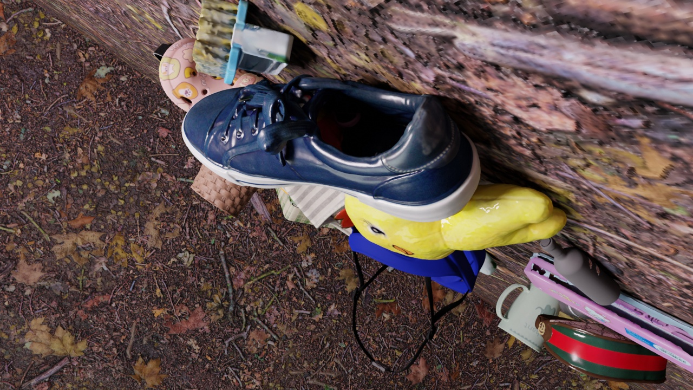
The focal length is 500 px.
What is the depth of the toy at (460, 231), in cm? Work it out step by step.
Opposite edges: (356, 230), (565, 214)
Physical size: about 18.7 cm
Size in pixels = sqrt((565 - 356)^2 + (230 - 214)^2) = 210 px
Distance = focal length * physical size / size in pixels = 500 * 18.7 / 210 = 44.5 cm
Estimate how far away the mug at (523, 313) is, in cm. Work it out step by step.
Opposite edges: (495, 308), (543, 338)
Physical size: about 10.3 cm
Size in pixels = sqrt((543 - 495)^2 + (338 - 308)^2) = 57 px
Distance = focal length * physical size / size in pixels = 500 * 10.3 / 57 = 90.4 cm
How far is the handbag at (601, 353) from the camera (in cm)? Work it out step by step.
Opposite edges: (536, 317), (664, 381)
Physical size: about 18.5 cm
Size in pixels = sqrt((664 - 536)^2 + (381 - 317)^2) = 143 px
Distance = focal length * physical size / size in pixels = 500 * 18.5 / 143 = 64.7 cm
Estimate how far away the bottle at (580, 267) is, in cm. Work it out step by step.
Opposite edges: (542, 239), (615, 301)
Physical size: about 9.5 cm
Size in pixels = sqrt((615 - 542)^2 + (301 - 239)^2) = 96 px
Distance = focal length * physical size / size in pixels = 500 * 9.5 / 96 = 49.5 cm
